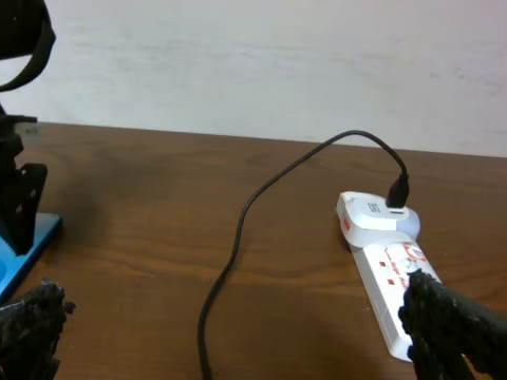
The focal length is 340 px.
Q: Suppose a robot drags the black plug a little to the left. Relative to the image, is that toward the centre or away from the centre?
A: Toward the centre.
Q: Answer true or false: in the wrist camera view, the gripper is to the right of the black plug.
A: False.
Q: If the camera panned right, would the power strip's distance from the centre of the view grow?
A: No.
